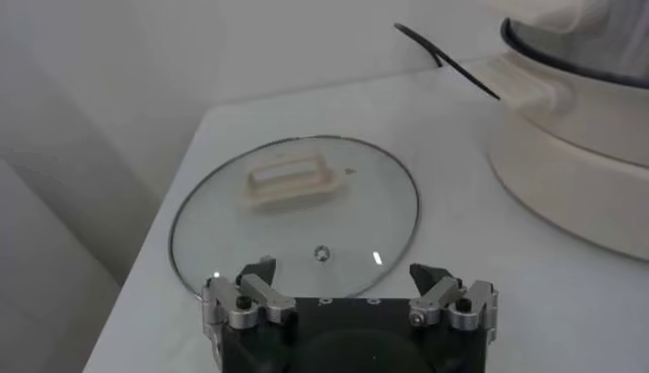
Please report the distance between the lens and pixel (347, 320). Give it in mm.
roughly 146 mm
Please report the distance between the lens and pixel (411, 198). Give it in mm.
roughly 362 mm
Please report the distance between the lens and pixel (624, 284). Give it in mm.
roughly 258 mm
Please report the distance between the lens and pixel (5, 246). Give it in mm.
roughly 497 mm
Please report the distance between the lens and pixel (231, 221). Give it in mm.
roughly 371 mm
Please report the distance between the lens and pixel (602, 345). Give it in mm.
roughly 227 mm
